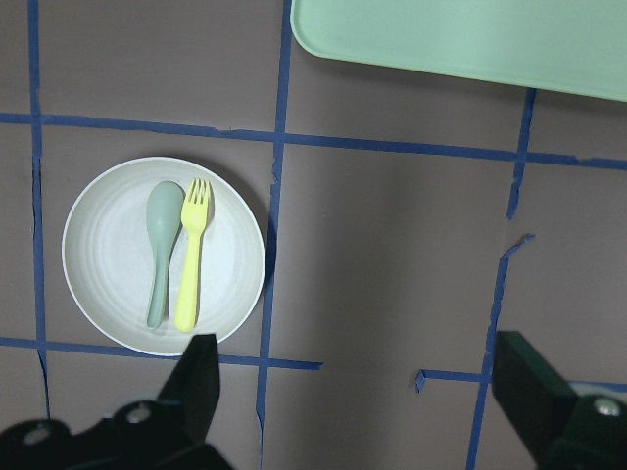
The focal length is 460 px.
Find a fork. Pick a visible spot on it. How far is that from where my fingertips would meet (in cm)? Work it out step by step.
Where the fingertips would meet: at (354, 344), depth ~ 15.9 cm
Fork: at (194, 212), depth ~ 44.4 cm
Forward = object depth - fingertip depth = 44.4 - 15.9 = 28.5 cm
Right of the fingertips ~ -13.4 cm
Down from the fingertips ~ -5.8 cm
Straight-line distance = sqrt(forward**2 + right**2 + down**2) = sqrt(28.5**2 + (-13.4)**2 + (-5.8)**2) = 32.0 cm
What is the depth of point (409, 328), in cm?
48.7
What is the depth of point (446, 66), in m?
0.433
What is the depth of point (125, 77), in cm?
43.9
